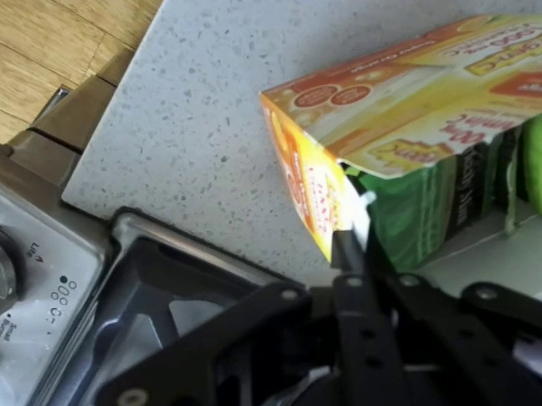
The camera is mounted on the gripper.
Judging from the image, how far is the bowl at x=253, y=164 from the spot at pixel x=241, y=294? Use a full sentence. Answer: This photo doesn't show any bowl.
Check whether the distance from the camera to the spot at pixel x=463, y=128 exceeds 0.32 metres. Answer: No.
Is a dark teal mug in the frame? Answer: No.
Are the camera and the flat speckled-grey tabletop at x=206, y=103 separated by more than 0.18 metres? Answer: Yes.
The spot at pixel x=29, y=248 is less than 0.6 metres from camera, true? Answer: Yes.
